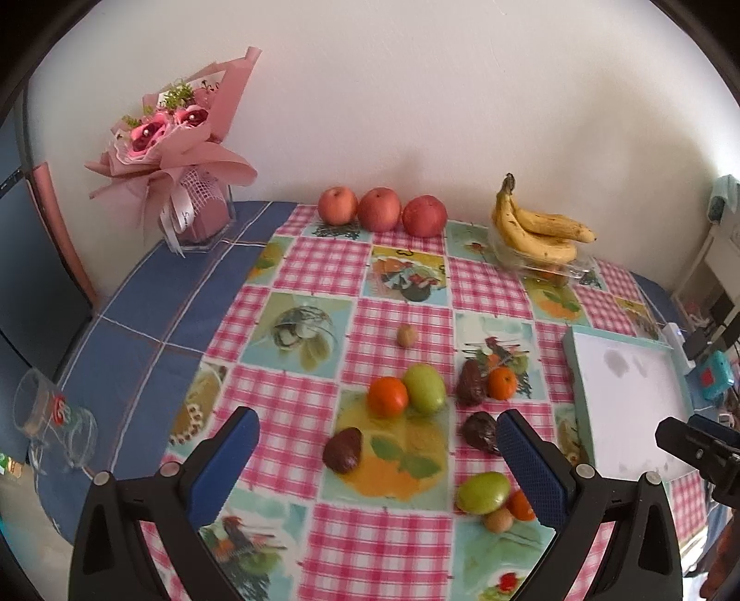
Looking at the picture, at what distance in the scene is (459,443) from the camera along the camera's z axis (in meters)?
0.256

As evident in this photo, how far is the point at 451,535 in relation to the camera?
19.5 cm

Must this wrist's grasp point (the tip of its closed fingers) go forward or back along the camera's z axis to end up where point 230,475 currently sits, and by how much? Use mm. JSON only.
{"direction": "back", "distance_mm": 55}

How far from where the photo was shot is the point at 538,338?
1.123ft

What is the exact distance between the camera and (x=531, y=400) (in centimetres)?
28.5

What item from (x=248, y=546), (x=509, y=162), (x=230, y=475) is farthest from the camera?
(x=509, y=162)

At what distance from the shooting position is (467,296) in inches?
14.94

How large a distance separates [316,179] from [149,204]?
0.326 metres

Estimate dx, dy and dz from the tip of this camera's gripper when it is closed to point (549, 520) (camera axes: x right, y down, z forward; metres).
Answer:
(0.052, 0.022, -0.074)

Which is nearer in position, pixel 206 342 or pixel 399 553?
pixel 399 553

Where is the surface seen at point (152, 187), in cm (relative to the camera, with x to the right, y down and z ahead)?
(-30.5, -19.0, 26.6)

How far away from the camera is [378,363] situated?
31.1 cm

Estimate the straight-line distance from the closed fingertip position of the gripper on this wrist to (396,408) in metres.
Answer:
0.130

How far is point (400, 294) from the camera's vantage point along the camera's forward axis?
0.375 m

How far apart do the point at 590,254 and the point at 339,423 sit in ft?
2.115

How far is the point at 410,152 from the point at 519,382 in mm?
423

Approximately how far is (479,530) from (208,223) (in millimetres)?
576

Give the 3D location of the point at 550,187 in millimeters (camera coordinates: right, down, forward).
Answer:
(346, -272, 432)

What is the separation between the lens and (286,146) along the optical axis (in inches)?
18.15

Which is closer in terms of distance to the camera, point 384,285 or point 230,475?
point 230,475

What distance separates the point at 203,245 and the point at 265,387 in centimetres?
31.8

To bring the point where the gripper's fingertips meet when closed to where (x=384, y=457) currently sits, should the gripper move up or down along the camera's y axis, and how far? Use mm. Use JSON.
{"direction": "down", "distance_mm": 88}

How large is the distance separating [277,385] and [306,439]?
6.9cm

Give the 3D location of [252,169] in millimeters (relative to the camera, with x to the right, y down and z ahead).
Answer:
(-164, -209, 315)

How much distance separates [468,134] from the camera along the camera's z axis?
402 mm

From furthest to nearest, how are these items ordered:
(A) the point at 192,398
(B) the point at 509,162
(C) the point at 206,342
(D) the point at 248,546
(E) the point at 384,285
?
1. (B) the point at 509,162
2. (E) the point at 384,285
3. (C) the point at 206,342
4. (A) the point at 192,398
5. (D) the point at 248,546

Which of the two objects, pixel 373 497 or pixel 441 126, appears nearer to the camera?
pixel 373 497
